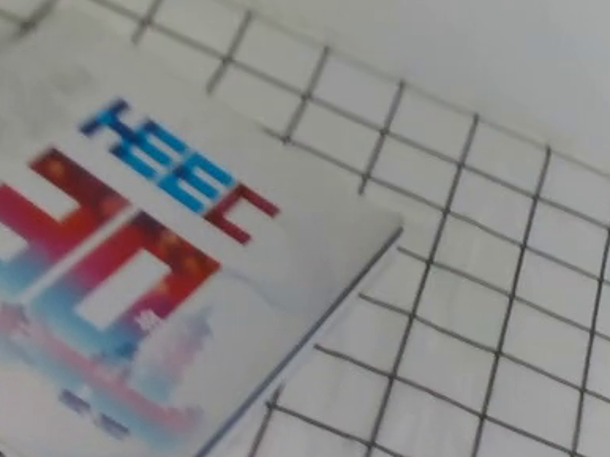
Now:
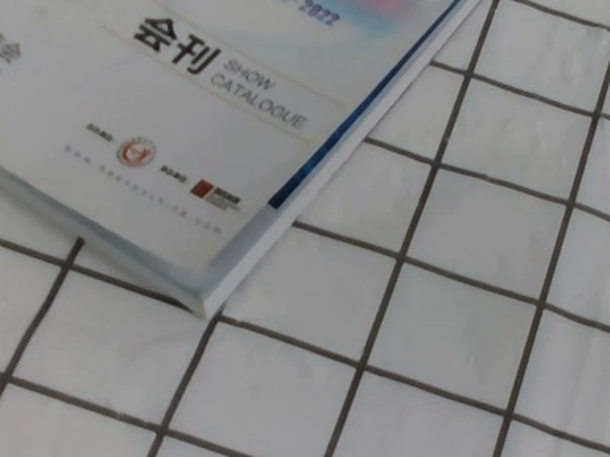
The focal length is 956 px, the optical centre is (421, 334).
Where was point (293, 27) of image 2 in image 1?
[87, 441]
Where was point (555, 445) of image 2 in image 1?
out of view
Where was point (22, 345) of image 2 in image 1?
out of view
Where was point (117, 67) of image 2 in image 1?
out of view
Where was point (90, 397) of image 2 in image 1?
out of view
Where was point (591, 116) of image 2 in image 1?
out of view
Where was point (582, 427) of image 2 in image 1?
out of view
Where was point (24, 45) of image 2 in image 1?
out of view
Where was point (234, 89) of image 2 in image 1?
out of view
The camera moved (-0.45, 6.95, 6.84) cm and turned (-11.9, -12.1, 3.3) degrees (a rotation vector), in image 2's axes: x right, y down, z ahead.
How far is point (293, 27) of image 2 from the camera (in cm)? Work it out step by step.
In image 1: (87, 441)
Lens distortion: small
Corrected for the turn = (87, 441) rotated by (11.9, 12.1, -3.3) degrees = (303, 253)
Parallax in y = 253 - 27 = 226 px
Pixels from centre = 253 - 334 = -81 px
Depth = (focal length × move down - pixels from centre × move ahead) / parallax = (956 × 6.95 - (-81) × 6.84) / 226 = (6644.2 - (-554.04)) / 226 = 7198.24 / 226 = 31.9 cm
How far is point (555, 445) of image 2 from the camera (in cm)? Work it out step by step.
In image 1: out of view, so can't triangulate
Estimated depth ≈ 29.1 cm
